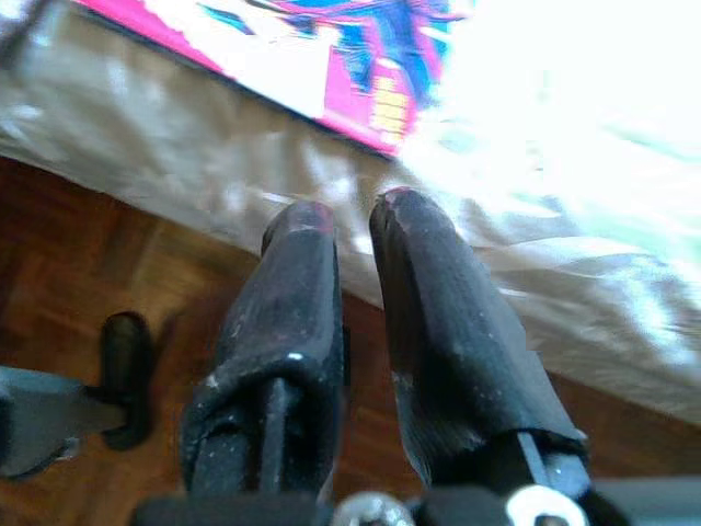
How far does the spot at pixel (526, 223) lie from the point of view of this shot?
11 inches
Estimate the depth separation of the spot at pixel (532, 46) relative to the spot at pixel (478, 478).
8 inches
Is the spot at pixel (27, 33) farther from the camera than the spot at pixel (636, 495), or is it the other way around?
the spot at pixel (27, 33)
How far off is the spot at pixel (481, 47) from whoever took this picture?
10 inches
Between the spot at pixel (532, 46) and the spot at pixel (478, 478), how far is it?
11 inches
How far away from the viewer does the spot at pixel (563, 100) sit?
10 inches
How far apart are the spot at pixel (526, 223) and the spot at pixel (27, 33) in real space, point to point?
13 inches
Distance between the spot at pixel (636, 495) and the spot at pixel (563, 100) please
10 inches
